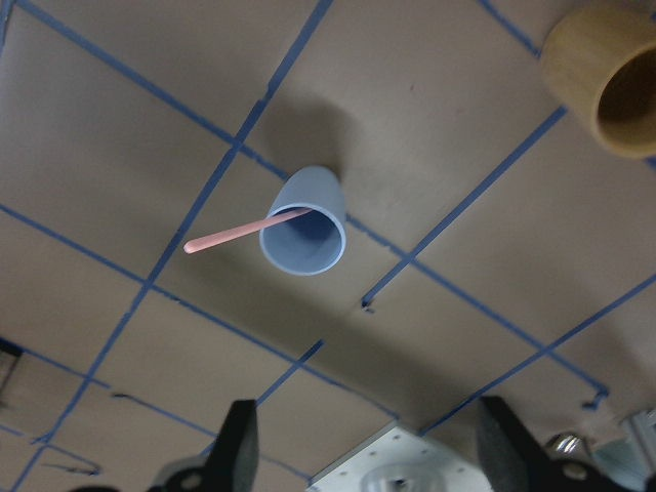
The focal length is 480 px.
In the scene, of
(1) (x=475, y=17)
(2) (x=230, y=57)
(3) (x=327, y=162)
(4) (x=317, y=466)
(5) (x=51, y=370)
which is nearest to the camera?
(1) (x=475, y=17)

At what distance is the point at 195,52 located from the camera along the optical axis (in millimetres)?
447

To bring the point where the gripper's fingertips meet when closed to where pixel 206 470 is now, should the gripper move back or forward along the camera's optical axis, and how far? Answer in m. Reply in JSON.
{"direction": "back", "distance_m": 0.050}

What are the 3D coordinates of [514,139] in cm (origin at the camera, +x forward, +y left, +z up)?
(47.7, -18.4, 10.6)

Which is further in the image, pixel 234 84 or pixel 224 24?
pixel 234 84

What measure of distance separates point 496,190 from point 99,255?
48.0 cm

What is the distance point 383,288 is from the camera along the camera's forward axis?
0.599 metres

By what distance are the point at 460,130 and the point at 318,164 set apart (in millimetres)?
149

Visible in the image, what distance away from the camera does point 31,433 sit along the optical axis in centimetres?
84.0

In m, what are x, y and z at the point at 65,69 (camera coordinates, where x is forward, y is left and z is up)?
(0.463, 0.258, 0.173)

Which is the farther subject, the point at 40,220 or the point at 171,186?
the point at 40,220

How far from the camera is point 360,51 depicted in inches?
17.21

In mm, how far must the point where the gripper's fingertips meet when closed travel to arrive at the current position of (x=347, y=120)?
365

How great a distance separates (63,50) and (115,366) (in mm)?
460

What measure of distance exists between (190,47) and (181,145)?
10.1 centimetres

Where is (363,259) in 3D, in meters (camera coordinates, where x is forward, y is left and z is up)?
(0.575, -0.040, -0.017)

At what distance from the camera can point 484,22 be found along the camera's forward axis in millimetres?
416

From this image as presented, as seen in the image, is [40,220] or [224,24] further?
[40,220]

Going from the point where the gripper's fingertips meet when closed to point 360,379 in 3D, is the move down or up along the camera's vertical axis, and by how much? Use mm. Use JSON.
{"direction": "down", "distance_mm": 139}

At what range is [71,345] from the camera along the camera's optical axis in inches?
27.51

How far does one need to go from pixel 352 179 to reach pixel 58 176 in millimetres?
329

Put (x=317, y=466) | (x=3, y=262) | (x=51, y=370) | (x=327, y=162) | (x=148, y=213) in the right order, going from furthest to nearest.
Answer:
(x=317, y=466) → (x=51, y=370) → (x=3, y=262) → (x=148, y=213) → (x=327, y=162)

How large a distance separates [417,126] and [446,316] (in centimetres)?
26.3

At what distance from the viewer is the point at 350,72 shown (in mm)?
449

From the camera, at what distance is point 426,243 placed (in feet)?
1.822

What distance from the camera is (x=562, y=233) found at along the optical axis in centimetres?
53.7

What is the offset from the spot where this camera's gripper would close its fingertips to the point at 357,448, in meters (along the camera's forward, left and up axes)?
(0.635, -0.033, -0.280)
